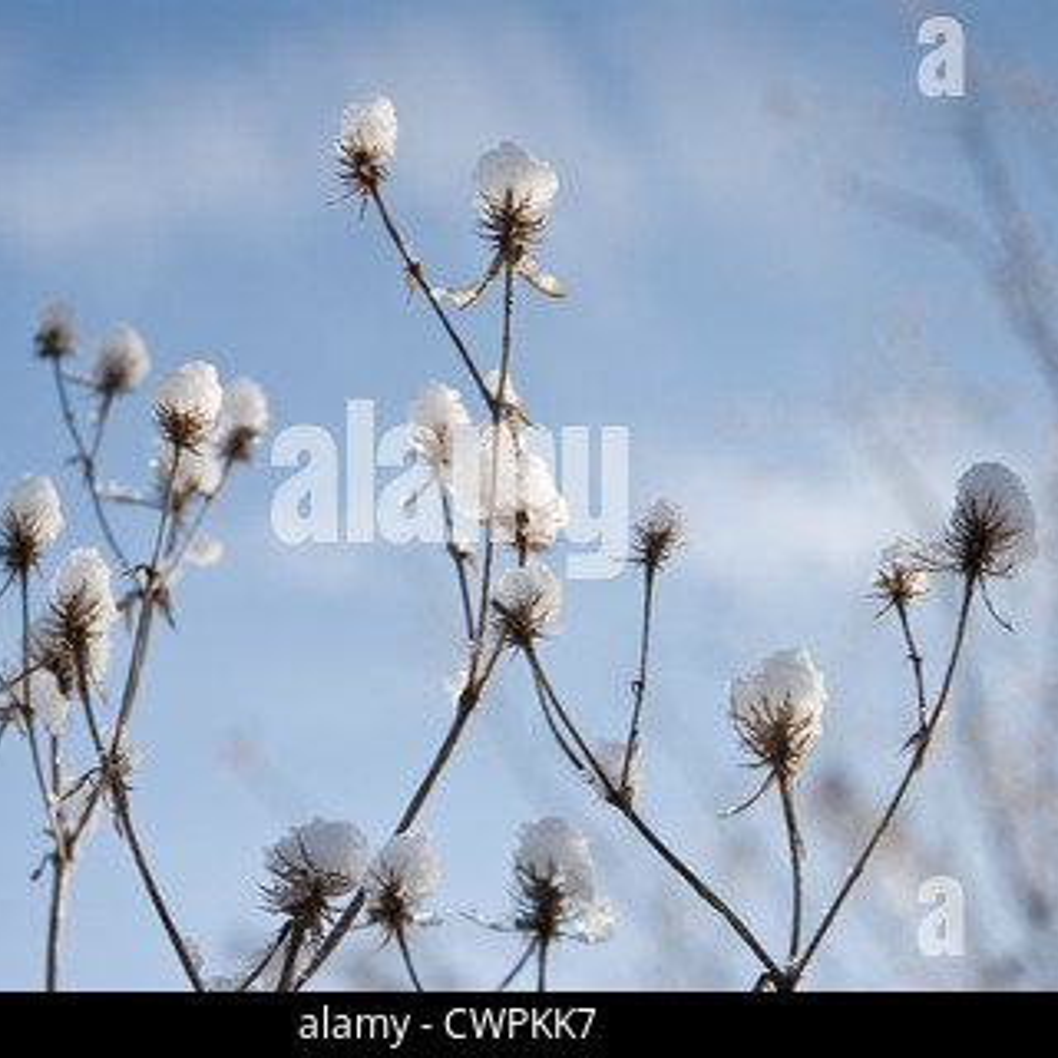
please estimate depth for the thin brown stem seen at column 900, row 791
[millimeters]
334 millimeters
Tell me the distance from the camera to the dried seed head seen at column 510, row 219. [millimeters]
389 millimeters
So how far away from us is the white snow cap seen at column 504, row 484 in this picture in millimeters?
399 millimeters
